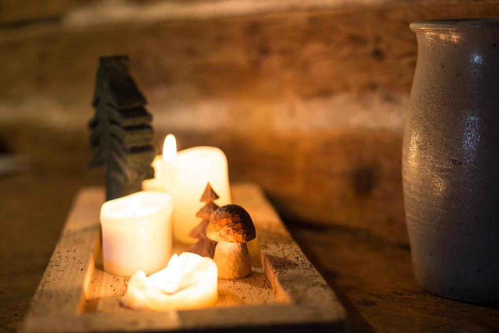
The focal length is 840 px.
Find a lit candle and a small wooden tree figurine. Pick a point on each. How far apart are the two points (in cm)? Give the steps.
Lit candle: at (189, 182), depth ≈ 81.2 cm
Small wooden tree figurine: at (121, 129), depth ≈ 78.4 cm
Offset across the image ≈ 8.0 cm
Depth offset = 81.2 - 78.4 = 2.8 cm
Total distance = √(offset across the image² + depth offset²) = √(8.0² + 2.8²) = 8.5 cm
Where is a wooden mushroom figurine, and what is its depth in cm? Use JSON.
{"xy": [231, 241], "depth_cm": 71.2}
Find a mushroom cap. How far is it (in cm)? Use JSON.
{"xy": [231, 225], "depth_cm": 71.1}
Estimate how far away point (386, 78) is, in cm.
88.1
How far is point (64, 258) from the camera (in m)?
0.735
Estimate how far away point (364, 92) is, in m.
0.908
